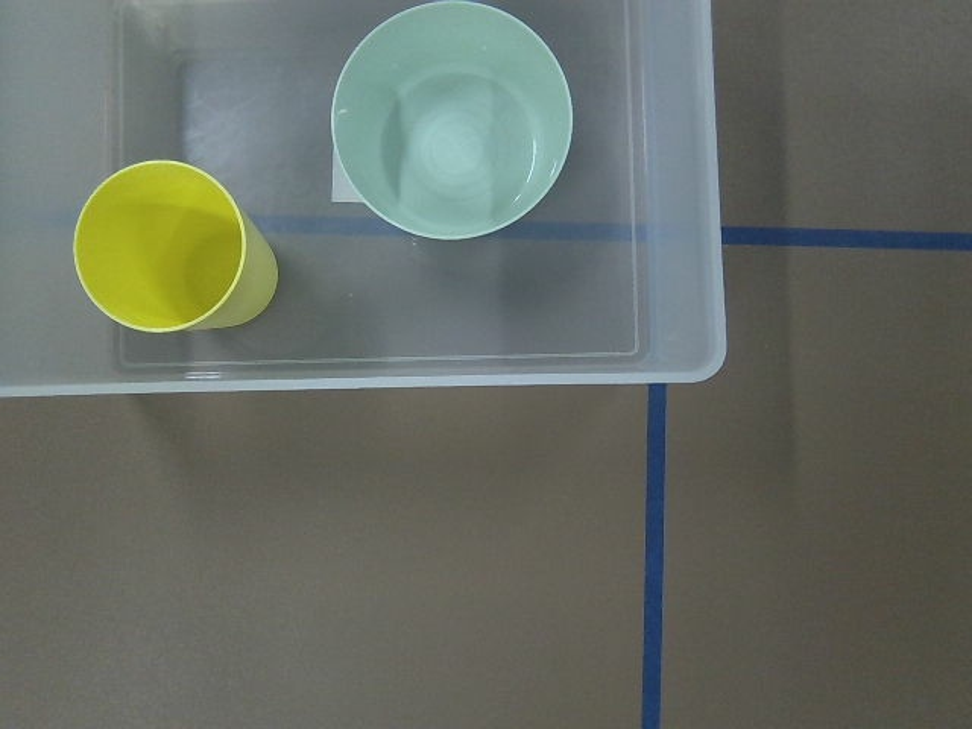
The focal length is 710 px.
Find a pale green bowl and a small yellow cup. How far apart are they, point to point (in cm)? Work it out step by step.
Pale green bowl: at (451, 119), depth ≈ 39.3 cm
Small yellow cup: at (160, 245), depth ≈ 36.1 cm
Offset across the image ≈ 16.6 cm
Depth offset = 39.3 − 36.1 = 3.2 cm
Total distance = √(offset across the image² + depth offset²) = √(16.6² + 3.2²) = 16.9 cm
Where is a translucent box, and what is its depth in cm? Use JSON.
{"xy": [685, 306], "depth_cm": 32.8}
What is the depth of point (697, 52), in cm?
30.3
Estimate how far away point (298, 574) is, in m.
0.386
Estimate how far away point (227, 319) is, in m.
0.345
